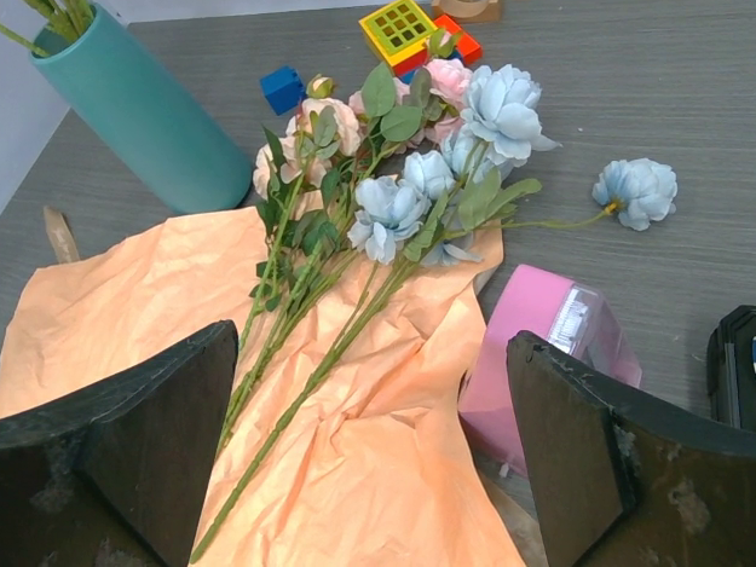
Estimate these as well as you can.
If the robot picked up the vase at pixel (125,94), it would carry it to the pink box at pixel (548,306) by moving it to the right in the frame.
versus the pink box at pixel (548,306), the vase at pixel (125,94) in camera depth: farther
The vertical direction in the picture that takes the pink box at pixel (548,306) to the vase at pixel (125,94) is up.
